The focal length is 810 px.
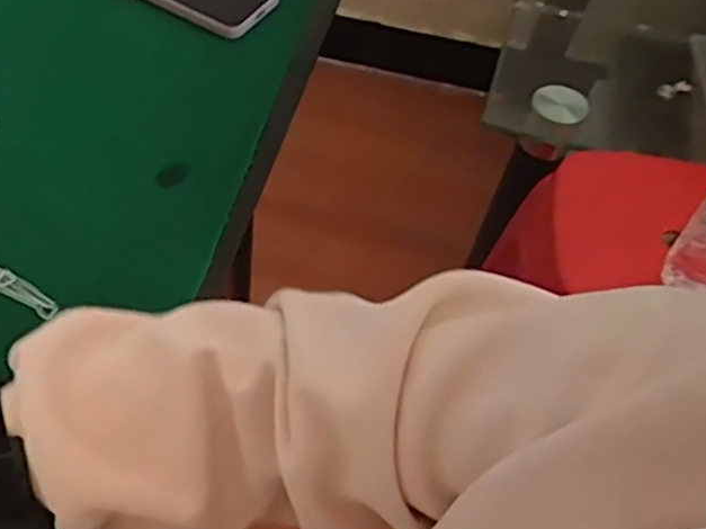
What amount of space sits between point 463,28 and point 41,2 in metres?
1.325

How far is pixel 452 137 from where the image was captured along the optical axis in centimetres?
162.8

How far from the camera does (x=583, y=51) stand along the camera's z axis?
1.569 meters

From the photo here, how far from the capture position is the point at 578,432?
278mm

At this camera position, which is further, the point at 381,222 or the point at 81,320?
the point at 381,222

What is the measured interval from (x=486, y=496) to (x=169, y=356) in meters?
0.158

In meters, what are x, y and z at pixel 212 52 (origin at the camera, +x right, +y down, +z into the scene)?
(-0.117, -0.175, 0.663)

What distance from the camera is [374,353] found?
0.360 meters

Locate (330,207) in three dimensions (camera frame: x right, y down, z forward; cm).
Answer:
(-4.5, -10.7, 153.1)

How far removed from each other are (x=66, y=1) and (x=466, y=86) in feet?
3.889

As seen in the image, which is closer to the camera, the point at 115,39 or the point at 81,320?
the point at 81,320

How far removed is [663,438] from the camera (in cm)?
25.9

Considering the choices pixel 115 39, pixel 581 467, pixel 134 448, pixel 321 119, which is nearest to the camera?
pixel 581 467

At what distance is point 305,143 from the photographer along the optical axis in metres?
1.515

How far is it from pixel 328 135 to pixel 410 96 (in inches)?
10.32

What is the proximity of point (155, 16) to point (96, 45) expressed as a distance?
5.8 centimetres

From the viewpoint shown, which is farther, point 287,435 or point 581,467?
point 287,435

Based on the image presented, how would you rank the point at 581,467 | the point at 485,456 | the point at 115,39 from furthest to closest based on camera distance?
1. the point at 115,39
2. the point at 485,456
3. the point at 581,467

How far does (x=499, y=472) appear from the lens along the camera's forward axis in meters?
0.303

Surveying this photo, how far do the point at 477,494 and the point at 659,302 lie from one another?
9.6 cm

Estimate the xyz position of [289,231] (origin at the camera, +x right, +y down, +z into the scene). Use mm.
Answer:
(-119, -62, 1506)

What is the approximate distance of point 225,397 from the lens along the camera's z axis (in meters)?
0.373

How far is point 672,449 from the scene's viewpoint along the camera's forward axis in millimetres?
258
